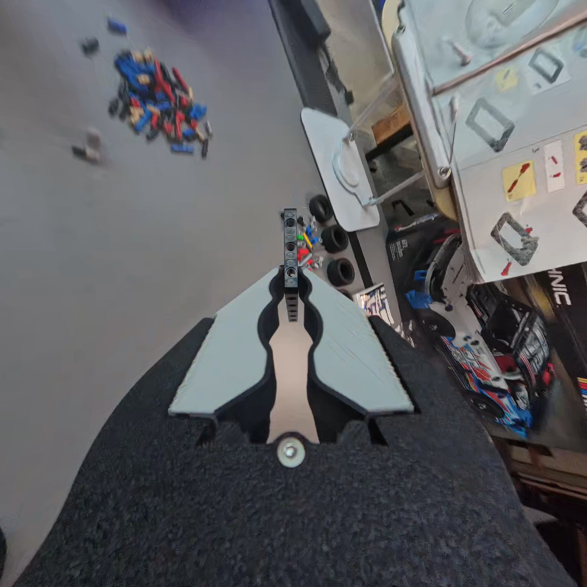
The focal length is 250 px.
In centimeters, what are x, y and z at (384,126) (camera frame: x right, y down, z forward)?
(84.4, -154.8, 228.6)

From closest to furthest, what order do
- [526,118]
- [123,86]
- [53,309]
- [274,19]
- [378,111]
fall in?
[53,309] → [123,86] → [526,118] → [274,19] → [378,111]

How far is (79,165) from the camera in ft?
0.643

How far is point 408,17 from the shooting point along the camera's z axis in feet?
1.056

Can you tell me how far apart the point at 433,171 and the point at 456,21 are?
0.171 meters

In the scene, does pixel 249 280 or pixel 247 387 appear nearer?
pixel 247 387

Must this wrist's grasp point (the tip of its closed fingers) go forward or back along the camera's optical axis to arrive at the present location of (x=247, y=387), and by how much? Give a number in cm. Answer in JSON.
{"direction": "back", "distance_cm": 8.4}

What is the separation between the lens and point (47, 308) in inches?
6.58

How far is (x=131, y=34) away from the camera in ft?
0.812

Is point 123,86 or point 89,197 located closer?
point 89,197

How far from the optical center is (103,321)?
0.609 feet

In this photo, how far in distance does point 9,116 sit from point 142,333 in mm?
179

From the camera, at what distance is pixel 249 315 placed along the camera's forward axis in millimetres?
96

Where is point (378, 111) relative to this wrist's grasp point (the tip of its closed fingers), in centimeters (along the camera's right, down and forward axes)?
(88.2, -188.2, 241.8)

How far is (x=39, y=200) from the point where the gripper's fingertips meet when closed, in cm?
19.0

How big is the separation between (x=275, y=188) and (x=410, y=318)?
366mm

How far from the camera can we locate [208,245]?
0.256 m

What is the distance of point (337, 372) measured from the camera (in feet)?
0.241

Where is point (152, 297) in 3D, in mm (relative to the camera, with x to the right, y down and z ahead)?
(-121, 4, 212)

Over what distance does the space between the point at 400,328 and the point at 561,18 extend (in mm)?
444

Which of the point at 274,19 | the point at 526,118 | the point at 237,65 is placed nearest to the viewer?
the point at 526,118

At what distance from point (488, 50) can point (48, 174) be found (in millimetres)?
472

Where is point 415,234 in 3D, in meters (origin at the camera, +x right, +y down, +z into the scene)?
(0.243, -0.118, 0.489)

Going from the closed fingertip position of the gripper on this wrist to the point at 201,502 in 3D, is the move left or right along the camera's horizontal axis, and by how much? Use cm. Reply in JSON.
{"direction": "left", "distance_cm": 1.7}

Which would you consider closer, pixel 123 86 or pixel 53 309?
pixel 53 309

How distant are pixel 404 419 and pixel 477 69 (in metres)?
0.429

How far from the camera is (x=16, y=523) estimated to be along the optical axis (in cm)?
14.0
